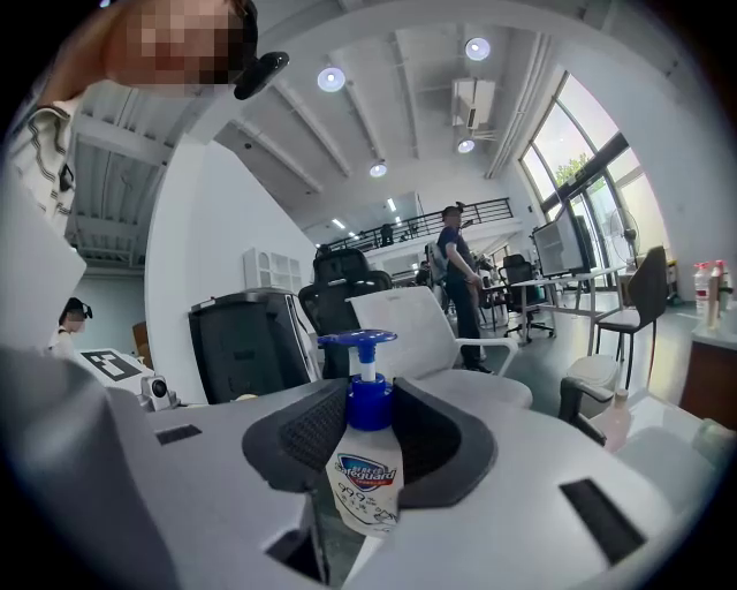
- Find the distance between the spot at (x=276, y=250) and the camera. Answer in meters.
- roughly 2.73 meters
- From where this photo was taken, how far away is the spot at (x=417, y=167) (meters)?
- roughly 5.30 meters
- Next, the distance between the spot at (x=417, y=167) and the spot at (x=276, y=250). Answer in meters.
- roughly 5.62 meters
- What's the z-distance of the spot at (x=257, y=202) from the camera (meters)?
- roughly 2.43 meters
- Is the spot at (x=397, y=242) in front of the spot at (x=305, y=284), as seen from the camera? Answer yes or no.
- no
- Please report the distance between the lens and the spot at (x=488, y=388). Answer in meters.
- roughly 0.53 meters
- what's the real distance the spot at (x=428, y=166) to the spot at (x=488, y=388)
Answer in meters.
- roughly 6.99 meters
